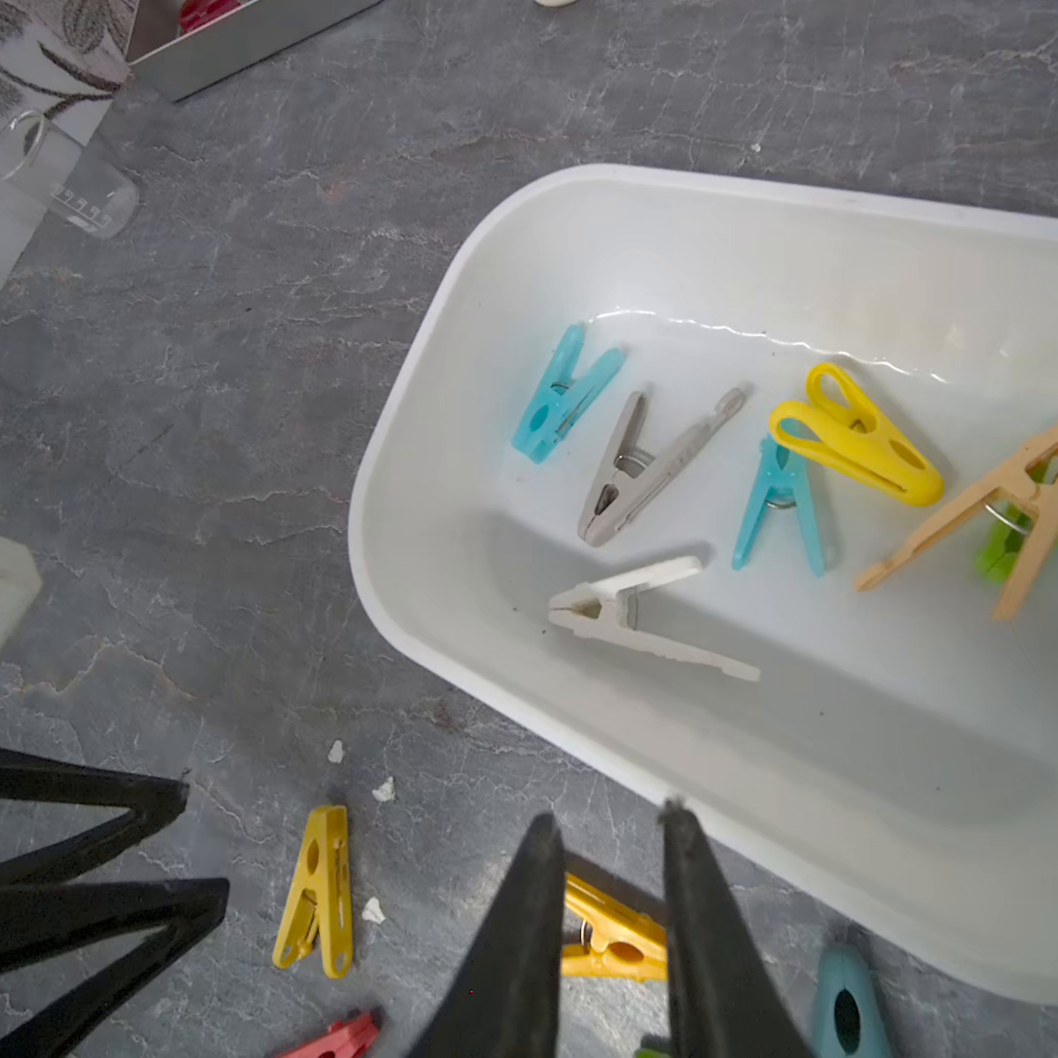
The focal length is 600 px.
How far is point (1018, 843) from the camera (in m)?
0.164
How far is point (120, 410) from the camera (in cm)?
36.5
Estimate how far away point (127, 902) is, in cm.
16.8
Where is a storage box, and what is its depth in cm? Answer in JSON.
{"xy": [658, 178], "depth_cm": 19.2}
